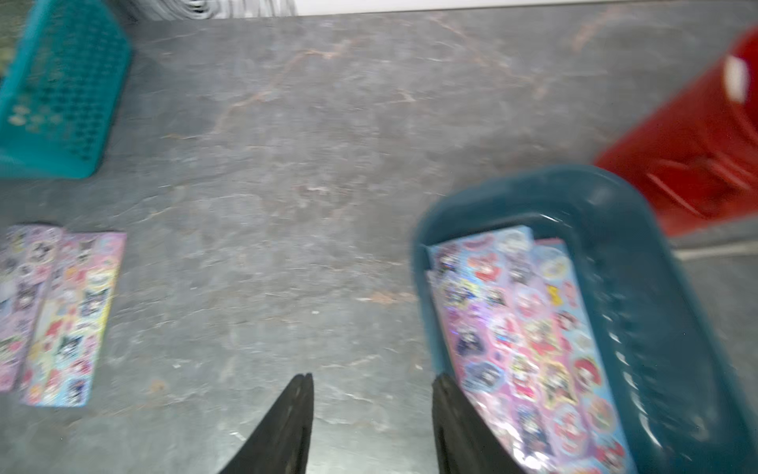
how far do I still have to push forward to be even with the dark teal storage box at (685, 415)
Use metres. 0.041
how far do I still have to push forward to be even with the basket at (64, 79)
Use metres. 0.259
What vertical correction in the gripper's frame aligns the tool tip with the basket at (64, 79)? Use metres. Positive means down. -0.101
